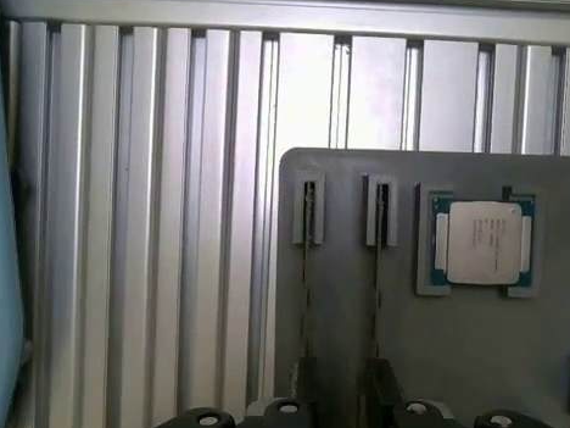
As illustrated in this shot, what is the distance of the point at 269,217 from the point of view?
26.9 cm

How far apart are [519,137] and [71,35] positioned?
0.841 ft

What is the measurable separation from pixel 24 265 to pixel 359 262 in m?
0.188

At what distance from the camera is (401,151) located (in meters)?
0.256

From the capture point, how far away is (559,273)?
0.823ft

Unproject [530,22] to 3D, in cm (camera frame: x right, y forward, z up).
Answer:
(13.6, 26.1, 10.6)

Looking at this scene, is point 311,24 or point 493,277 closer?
point 493,277

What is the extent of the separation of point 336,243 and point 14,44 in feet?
0.694

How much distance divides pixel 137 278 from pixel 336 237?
114mm

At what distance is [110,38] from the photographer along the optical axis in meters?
0.273

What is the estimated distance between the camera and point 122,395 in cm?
27.1

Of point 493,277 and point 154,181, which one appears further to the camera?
point 154,181

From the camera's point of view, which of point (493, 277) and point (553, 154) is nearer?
point (493, 277)

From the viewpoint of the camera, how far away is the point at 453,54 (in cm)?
26.3

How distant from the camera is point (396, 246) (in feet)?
0.836

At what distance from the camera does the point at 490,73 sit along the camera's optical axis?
0.870 ft

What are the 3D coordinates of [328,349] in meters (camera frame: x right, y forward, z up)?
(0.023, 0.257, -0.073)

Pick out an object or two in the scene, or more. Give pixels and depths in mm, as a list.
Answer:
- ribbed table [135, 234]: 272 mm
